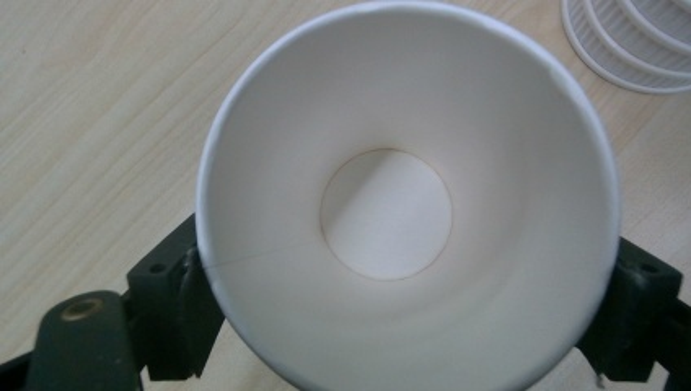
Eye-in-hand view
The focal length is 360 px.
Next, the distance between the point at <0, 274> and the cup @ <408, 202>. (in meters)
I'd say 0.192 meters.
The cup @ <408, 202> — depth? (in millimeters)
Around 134 millimeters.
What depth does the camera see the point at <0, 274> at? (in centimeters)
16.6 centimeters.
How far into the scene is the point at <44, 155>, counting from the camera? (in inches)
Depth: 6.7 inches.
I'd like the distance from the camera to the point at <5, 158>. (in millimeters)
The camera is 171 millimeters from the point at <5, 158>.
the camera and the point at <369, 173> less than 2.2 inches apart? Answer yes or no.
No
